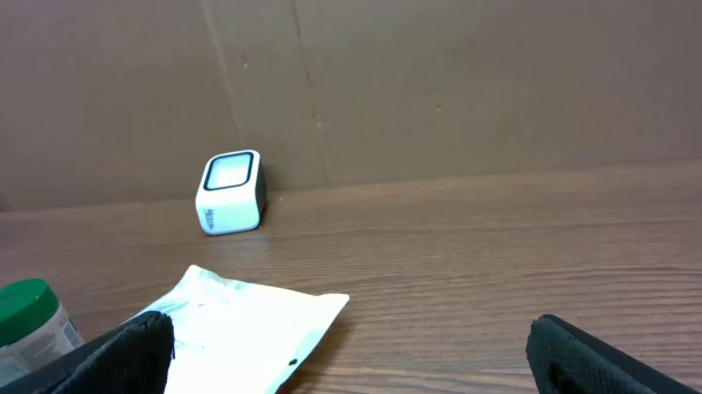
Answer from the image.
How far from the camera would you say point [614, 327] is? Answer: About 29.7 cm from the camera.
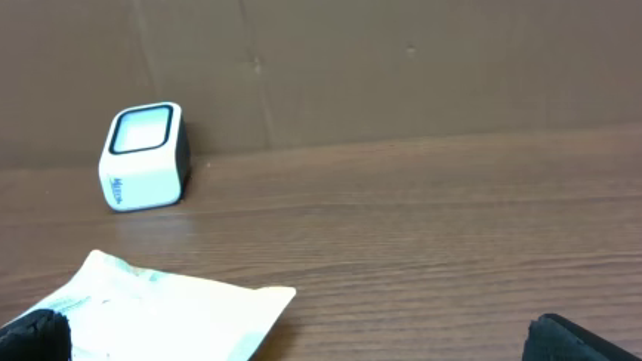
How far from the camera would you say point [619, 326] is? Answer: About 32.5 cm from the camera.
